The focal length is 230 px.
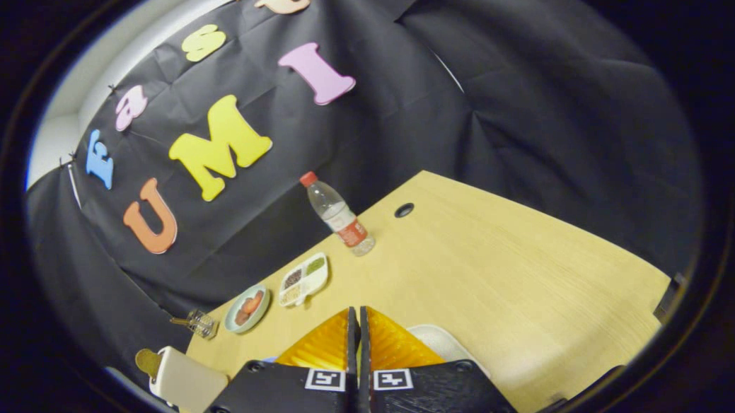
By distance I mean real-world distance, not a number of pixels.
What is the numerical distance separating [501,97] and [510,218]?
548 mm

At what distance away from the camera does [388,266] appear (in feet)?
1.41

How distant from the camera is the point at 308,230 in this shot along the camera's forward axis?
32.60 inches

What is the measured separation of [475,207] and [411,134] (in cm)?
49.9

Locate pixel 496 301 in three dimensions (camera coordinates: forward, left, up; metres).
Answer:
(0.221, -0.157, -0.133)

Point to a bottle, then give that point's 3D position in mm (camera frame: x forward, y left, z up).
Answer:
[337, 215], at (466, 61, -21)

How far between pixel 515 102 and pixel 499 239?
57.1 centimetres

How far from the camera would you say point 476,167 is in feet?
2.87

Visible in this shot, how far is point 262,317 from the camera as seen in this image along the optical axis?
0.49 meters

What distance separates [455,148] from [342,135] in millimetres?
445

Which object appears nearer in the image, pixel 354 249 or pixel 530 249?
pixel 530 249

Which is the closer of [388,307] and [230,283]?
[388,307]

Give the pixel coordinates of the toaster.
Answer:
(187, 380)

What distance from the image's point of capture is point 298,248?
32.80 inches

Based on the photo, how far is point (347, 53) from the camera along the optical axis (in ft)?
2.20

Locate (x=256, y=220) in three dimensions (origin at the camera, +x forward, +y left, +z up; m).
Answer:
(0.764, 0.406, -0.058)

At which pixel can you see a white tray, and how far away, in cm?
(442, 341), 20.6 cm

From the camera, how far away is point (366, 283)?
41.6 centimetres

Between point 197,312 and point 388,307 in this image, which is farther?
point 197,312

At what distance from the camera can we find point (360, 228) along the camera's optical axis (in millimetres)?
496

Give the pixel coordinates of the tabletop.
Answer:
(509,267)
